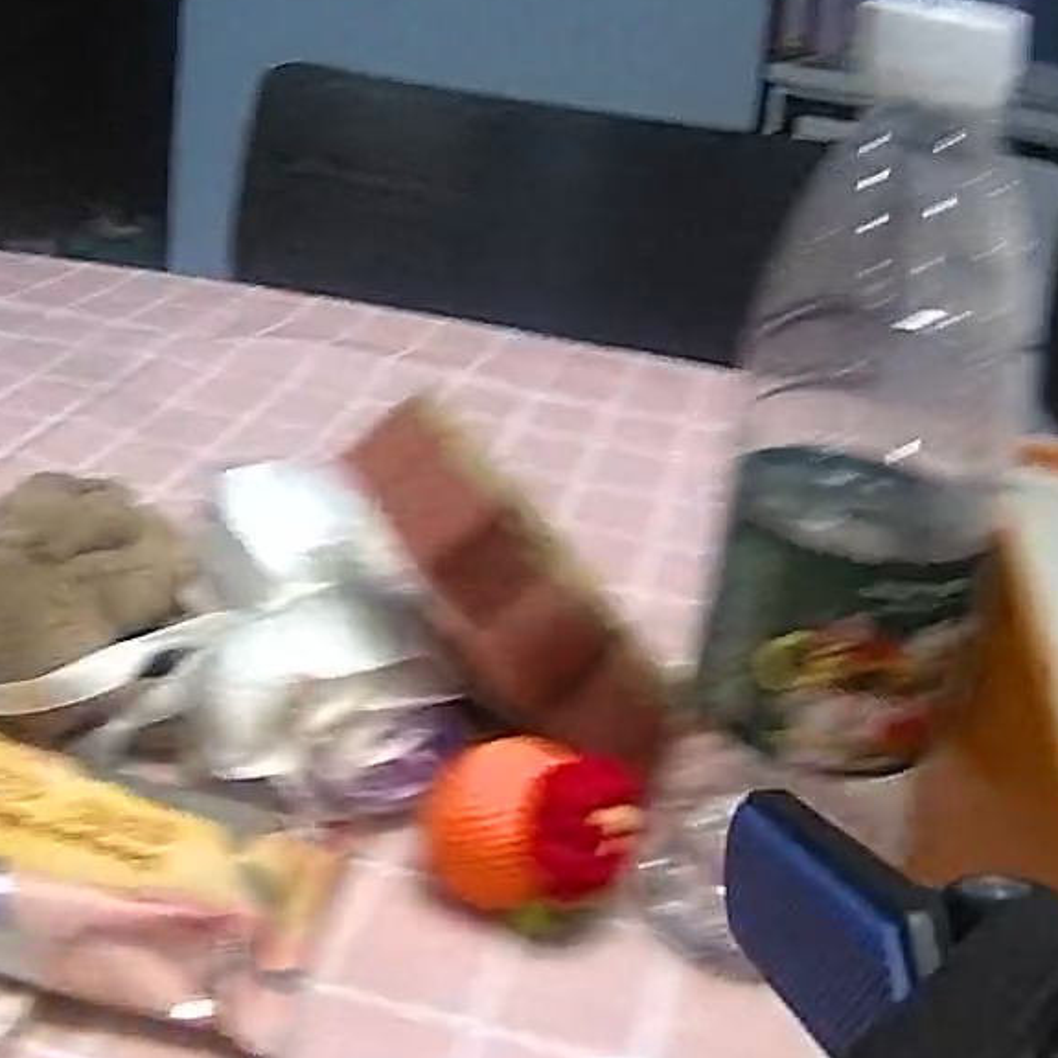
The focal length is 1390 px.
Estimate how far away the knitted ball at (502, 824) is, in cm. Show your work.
Real size ≈ 5.1 cm
Opposite edges: (421, 800), (629, 863)
Size in the image = sqrt((629 - 421)^2 + (863 - 800)^2) = 217 px
Depth = focal length * real size / size in the image = 1390 * 5.1 / 217 = 32.7 cm
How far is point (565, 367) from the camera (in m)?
0.706
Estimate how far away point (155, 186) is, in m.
3.693
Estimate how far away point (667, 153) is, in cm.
78.1
